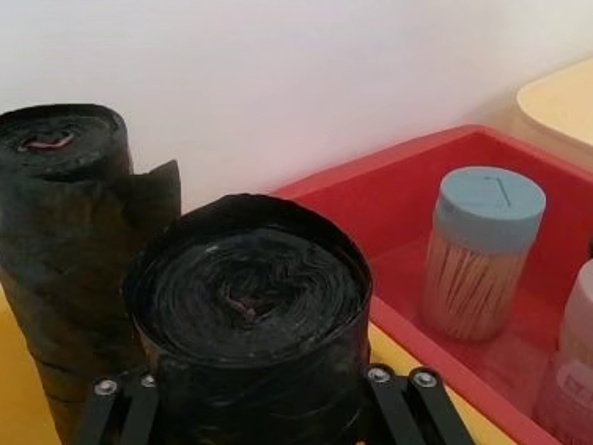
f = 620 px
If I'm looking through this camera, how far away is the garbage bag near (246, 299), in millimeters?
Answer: 120 mm
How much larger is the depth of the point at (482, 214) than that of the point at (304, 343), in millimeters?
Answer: 181 mm
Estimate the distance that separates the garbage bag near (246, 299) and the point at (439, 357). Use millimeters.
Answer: 134 mm
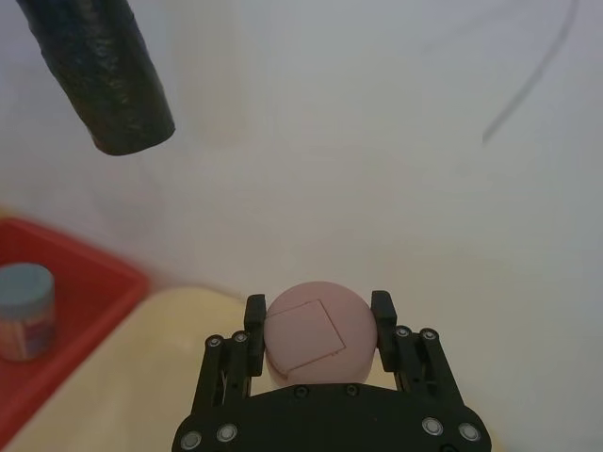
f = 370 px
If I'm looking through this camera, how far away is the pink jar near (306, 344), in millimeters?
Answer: 153 mm
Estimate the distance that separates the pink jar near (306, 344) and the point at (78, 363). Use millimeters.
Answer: 231 mm
